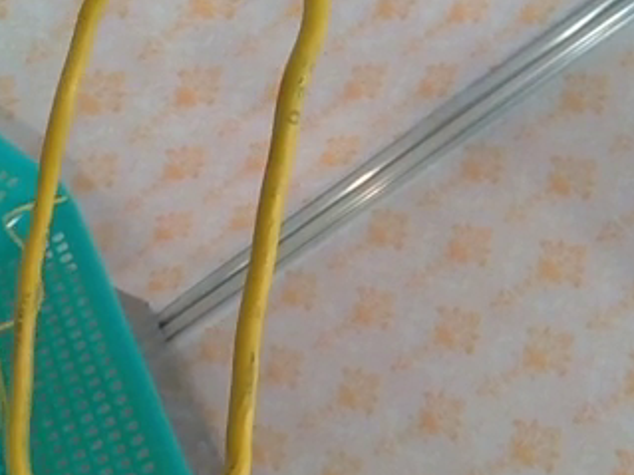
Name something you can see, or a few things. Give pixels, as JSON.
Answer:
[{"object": "yellow cable", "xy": [263, 243]}]

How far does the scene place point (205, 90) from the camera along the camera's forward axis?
0.72 m

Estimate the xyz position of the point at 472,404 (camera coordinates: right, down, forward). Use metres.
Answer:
(0.157, 0.173, 0.822)

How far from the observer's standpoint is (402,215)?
0.92 m

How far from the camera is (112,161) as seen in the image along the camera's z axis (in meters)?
0.72

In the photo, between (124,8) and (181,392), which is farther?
(181,392)

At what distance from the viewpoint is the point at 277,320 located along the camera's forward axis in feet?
3.06

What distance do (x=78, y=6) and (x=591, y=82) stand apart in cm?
55.8

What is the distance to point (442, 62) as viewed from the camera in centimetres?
85.6

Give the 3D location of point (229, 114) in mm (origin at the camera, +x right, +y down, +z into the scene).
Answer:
(-85, -116, 754)

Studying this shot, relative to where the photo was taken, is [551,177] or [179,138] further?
[551,177]

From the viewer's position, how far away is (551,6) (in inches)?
34.31

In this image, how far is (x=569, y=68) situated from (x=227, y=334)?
1.573ft

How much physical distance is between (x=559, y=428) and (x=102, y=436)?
1.568 feet

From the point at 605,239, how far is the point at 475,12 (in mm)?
258

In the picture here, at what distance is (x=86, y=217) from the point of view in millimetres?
761

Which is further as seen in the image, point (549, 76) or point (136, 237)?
point (549, 76)

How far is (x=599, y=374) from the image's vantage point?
0.79 metres
